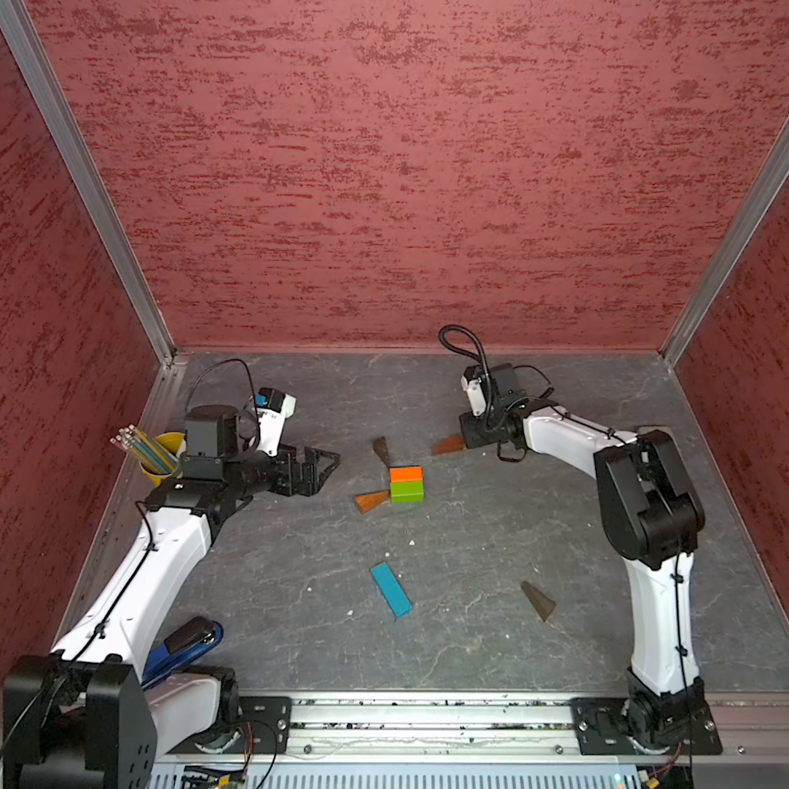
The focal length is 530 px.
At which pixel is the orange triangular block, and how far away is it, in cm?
(366, 503), 96.0 cm
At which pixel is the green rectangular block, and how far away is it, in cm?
(400, 492), 96.8 cm
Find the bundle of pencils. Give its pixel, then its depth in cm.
(150, 450), 89.1 cm
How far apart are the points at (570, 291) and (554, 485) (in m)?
0.42
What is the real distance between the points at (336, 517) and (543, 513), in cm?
38.4
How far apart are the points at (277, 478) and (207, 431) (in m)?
0.14
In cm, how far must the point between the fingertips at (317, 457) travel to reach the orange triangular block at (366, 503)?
18.0
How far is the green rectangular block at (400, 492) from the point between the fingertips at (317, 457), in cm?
21.0
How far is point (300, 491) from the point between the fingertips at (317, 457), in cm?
9.6
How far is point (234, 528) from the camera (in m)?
0.95
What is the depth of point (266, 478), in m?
0.71
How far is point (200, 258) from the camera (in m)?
1.07
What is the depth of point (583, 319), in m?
1.19
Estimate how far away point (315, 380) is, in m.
1.18
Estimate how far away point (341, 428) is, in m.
1.10
